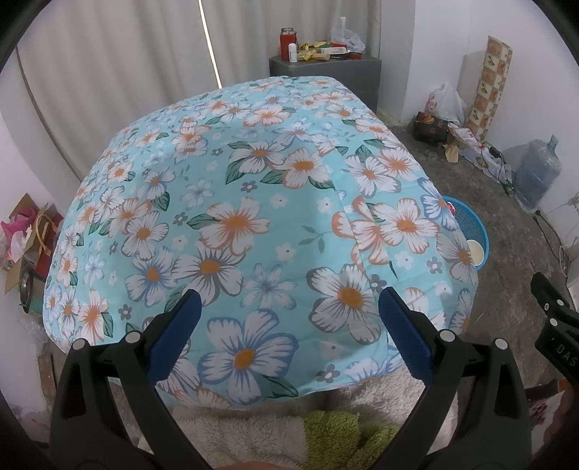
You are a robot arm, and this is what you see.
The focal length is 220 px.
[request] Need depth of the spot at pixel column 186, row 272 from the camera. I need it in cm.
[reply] 19.8 cm
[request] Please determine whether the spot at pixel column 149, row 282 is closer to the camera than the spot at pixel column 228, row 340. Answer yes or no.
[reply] no
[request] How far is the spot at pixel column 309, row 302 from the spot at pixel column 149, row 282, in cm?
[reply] 16.3 cm
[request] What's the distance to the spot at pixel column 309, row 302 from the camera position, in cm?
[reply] 17.5 cm
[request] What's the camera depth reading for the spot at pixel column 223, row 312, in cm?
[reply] 17.4 cm
